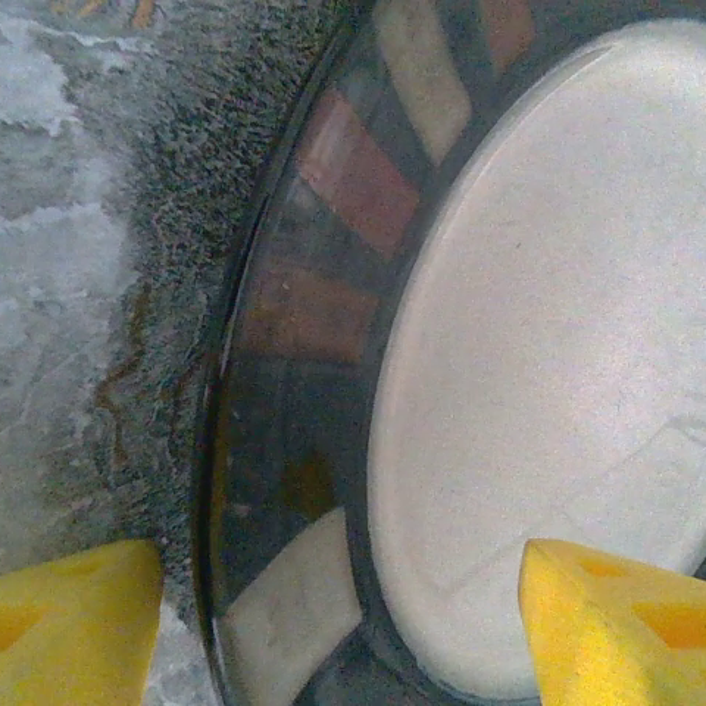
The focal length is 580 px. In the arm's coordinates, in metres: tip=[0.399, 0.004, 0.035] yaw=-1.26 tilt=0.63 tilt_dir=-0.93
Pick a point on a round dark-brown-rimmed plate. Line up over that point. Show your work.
Round dark-brown-rimmed plate: pixel (506, 331)
Spot straight below the gripper: (336, 567)
Error right in the picture ≈ 0.049 m
Error up in the picture ≈ 0.031 m
Picture right, in the arm's axes = (cos(yaw), sin(yaw)) = (cos(-1.26), sin(-1.26)) = (0.306, -0.952)
Picture up, in the arm's axes = (-sin(yaw), cos(yaw)) = (0.952, 0.306)
Move = error right * picture right + error up * picture up = 0.049 * (0.306, -0.952) + 0.031 * (0.952, 0.306) = (0.045, -0.037) m
Target = tip + move = (0.399, 0.004) + (0.045, -0.037) = (0.444, -0.033) m
Distance to move = sqrt(0.045^2 + (-0.037)^2) = 0.058 m
Already lined up (within 0.02 m)? 0.058 >= 0.02, so no
